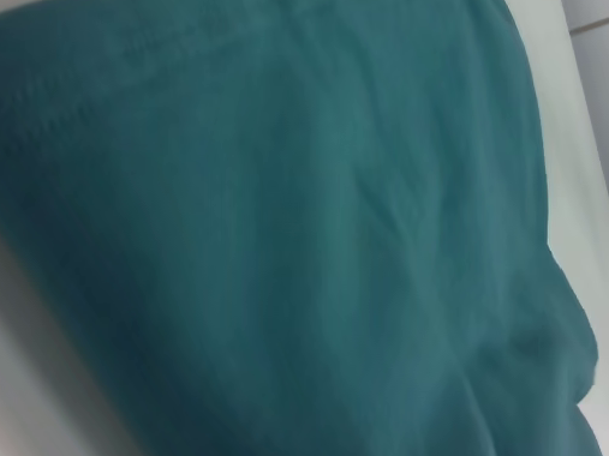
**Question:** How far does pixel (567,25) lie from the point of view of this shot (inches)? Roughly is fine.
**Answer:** 28in

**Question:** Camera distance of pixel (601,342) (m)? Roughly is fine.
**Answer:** 0.54m

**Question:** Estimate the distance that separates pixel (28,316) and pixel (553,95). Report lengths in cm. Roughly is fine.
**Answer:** 51cm

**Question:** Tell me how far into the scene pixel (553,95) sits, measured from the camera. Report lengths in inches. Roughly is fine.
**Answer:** 23in

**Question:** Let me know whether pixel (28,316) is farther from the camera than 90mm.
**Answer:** yes

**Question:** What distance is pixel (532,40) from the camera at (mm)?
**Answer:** 559mm

